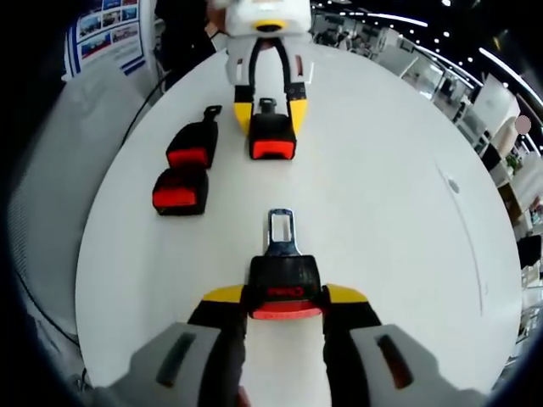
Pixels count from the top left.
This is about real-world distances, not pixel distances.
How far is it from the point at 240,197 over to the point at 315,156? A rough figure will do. It's about 10 cm.
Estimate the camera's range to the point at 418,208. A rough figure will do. Its depth is about 19 cm.
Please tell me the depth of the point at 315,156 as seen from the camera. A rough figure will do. Close to 21 cm.
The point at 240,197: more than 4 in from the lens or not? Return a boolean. true
